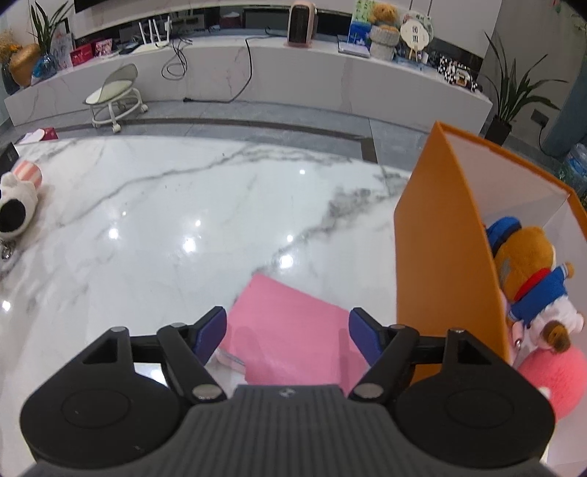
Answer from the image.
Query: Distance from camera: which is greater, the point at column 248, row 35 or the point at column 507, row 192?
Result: point at column 248, row 35
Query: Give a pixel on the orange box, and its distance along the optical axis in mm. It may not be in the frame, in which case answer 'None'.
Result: column 440, row 257, 165 millimetres
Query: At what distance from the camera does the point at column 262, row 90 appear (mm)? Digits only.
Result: 1175
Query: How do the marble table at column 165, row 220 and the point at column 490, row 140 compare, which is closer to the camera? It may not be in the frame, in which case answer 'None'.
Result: marble table at column 165, row 220
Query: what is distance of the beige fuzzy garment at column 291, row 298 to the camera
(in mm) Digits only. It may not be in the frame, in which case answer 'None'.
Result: None
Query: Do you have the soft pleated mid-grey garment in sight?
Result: No
